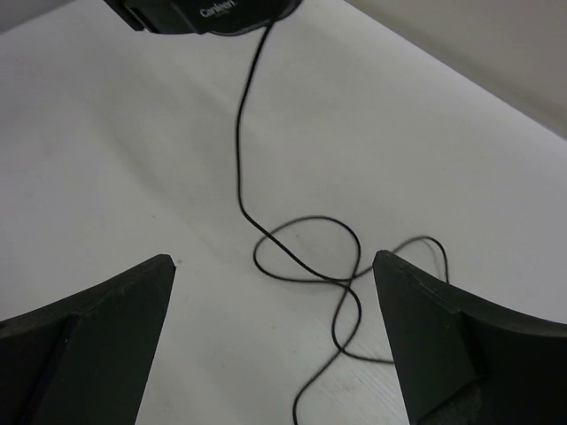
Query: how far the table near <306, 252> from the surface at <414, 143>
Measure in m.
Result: 0.217
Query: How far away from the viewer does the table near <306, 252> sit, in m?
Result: 0.403
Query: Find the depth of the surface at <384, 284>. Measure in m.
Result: 0.136
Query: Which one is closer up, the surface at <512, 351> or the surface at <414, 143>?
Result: surface at <512, 351>
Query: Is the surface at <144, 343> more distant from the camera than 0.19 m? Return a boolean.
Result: false
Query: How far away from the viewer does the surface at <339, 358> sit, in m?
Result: 0.351
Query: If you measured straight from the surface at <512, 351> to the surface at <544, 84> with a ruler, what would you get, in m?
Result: 0.565
